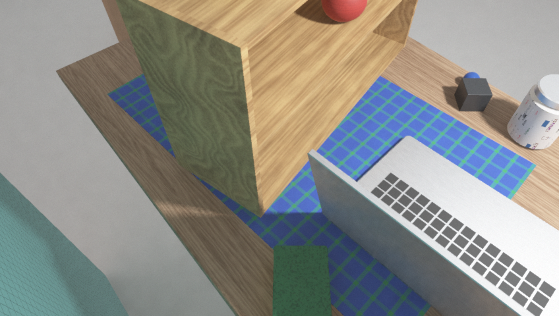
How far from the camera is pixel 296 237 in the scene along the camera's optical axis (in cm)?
58.4

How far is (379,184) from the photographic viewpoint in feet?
2.042

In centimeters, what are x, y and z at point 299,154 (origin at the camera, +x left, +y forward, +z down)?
(-3.4, 66.5, -0.6)

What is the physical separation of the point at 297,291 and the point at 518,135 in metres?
0.464

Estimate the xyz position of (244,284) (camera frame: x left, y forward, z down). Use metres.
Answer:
(0.048, 0.546, 0.174)

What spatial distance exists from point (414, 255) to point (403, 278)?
0.418 ft

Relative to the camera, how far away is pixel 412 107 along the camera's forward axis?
0.737 metres

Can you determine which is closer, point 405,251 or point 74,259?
point 405,251

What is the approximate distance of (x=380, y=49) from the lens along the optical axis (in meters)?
0.824

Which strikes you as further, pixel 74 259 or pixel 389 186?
pixel 74 259

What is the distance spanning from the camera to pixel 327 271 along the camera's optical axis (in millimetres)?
516

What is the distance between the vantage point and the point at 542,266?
0.540 meters

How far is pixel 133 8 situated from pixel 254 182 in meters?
0.252

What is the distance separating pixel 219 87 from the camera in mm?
418

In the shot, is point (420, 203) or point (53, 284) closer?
point (420, 203)

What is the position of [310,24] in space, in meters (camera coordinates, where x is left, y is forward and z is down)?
(-0.048, 0.625, -0.210)

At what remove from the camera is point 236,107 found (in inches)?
16.75

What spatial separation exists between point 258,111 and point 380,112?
305 mm

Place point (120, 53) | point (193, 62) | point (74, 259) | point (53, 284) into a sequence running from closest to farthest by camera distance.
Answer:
point (193, 62) < point (53, 284) < point (120, 53) < point (74, 259)

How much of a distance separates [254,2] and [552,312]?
1.710ft

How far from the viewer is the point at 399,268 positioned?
502 mm

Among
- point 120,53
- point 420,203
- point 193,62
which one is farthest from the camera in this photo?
point 120,53

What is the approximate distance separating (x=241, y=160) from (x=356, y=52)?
0.434 meters
